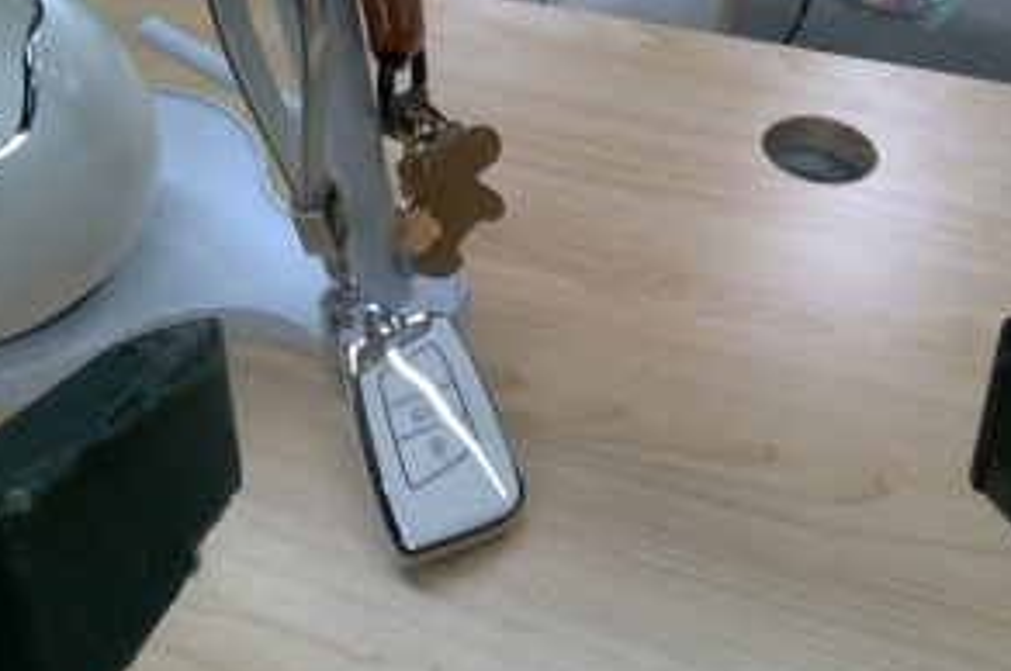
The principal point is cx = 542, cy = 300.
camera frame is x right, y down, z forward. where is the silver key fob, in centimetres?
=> (-2.8, 4.4, 20.7)
